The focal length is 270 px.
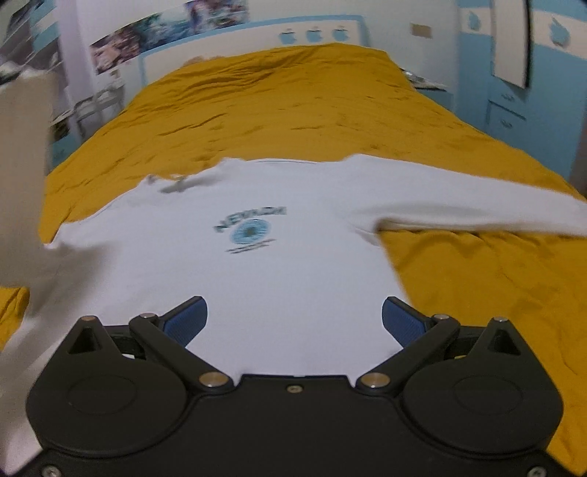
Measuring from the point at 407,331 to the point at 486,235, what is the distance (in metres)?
0.248

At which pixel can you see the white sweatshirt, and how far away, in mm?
(257, 264), 275 mm

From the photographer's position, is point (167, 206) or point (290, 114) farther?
point (290, 114)

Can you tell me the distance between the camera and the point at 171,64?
1.415 meters

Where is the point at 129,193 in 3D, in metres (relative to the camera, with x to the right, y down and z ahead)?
(-0.306, -0.084, 0.435)

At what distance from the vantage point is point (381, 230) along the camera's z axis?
11.57 inches

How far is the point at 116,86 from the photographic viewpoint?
140.8 cm

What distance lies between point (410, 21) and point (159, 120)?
179.0 centimetres

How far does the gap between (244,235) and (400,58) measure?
1952 mm

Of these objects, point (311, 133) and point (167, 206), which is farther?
point (311, 133)

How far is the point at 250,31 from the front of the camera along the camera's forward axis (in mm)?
1355

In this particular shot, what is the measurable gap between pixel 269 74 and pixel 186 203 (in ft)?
3.900

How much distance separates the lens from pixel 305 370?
176mm

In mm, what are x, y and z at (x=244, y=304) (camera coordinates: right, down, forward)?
(-43, 59, 234)

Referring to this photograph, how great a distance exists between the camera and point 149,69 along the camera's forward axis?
140.7 cm

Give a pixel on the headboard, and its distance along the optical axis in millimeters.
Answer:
(257, 40), 1391 millimeters

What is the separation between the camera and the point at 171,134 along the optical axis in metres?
0.780

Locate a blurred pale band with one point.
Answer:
(25, 177)

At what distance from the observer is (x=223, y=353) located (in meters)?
0.195

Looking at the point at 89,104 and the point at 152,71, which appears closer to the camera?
the point at 89,104
